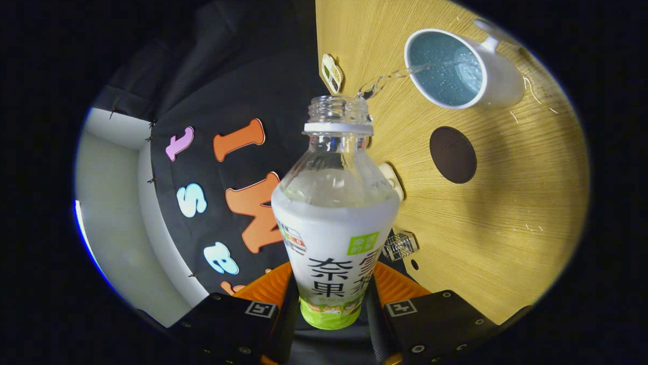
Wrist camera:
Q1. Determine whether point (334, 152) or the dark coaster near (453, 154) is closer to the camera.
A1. point (334, 152)

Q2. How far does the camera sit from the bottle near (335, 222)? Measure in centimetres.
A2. about 6.1 centimetres

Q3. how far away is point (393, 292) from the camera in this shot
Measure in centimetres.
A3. about 8.0 centimetres

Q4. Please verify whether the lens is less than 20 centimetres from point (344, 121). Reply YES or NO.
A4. YES

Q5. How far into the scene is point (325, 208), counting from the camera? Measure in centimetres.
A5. about 6.4 centimetres

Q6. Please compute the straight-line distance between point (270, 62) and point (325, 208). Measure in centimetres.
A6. about 105.4 centimetres

